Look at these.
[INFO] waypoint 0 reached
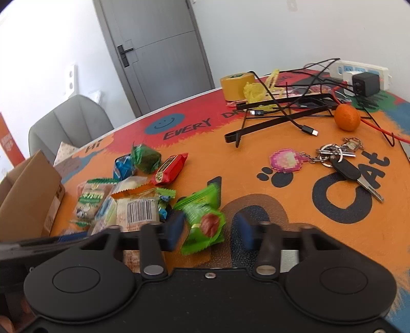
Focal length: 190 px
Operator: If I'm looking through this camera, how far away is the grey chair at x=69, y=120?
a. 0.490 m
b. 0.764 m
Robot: b
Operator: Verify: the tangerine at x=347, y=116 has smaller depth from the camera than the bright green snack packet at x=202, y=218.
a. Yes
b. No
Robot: b
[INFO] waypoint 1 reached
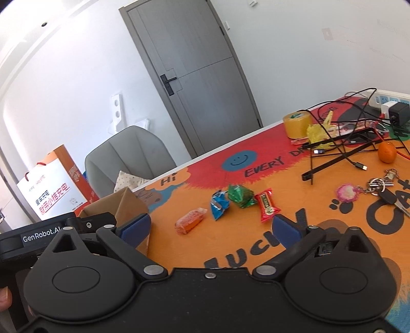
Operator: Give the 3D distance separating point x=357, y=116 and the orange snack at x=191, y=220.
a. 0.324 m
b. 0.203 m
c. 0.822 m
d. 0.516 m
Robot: d
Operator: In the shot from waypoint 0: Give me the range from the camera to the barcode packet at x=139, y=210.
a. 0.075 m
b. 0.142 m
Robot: b
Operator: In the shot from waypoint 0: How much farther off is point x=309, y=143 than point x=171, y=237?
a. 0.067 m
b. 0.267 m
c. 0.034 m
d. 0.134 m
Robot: d
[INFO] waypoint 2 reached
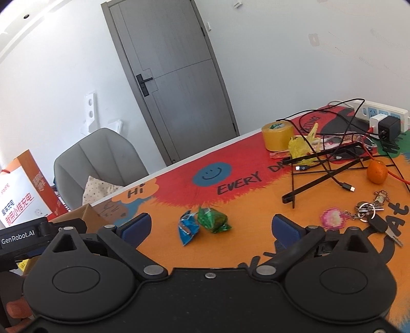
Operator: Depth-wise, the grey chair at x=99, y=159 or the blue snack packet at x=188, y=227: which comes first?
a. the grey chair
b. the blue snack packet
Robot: b
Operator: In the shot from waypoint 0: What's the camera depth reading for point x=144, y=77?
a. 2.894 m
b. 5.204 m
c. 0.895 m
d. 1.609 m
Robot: d
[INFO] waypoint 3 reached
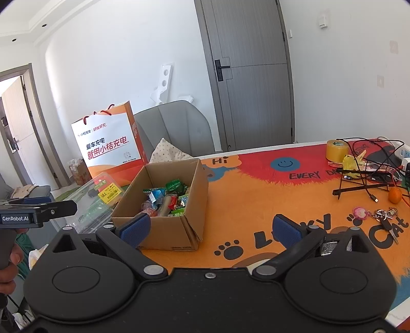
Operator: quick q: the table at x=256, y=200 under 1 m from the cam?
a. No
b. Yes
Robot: b
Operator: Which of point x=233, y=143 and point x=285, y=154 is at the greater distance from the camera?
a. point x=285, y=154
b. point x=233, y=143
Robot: b
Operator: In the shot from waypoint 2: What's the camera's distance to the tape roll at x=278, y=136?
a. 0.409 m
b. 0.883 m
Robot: a
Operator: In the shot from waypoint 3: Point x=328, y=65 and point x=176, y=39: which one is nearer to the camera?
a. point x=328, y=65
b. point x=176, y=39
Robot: a
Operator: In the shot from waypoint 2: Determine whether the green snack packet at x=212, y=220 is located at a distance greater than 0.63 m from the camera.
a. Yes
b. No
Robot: b
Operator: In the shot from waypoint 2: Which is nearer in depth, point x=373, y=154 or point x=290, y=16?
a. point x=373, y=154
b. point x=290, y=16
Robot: a
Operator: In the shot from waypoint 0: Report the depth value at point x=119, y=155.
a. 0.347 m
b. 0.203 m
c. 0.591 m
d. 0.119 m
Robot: a
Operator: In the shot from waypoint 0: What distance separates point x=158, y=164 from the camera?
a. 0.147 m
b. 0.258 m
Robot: b
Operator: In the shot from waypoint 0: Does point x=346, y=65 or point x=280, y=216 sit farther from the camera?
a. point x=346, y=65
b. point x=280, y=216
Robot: a
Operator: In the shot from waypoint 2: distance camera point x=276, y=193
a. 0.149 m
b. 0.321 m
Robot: b
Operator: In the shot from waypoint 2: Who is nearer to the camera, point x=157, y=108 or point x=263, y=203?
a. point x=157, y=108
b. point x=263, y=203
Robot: b
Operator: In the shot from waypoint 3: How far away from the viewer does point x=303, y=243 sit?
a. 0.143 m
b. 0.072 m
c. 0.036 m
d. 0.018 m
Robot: b
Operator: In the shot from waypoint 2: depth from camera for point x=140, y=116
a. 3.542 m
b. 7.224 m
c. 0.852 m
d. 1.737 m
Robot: d
